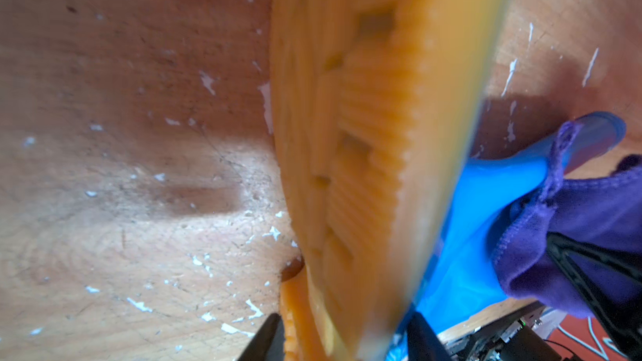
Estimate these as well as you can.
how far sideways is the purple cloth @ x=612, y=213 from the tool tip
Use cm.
right by 17.9 centimeters

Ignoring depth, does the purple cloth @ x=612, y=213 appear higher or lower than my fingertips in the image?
higher

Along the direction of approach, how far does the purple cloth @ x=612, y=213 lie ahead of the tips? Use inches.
~3.2 inches

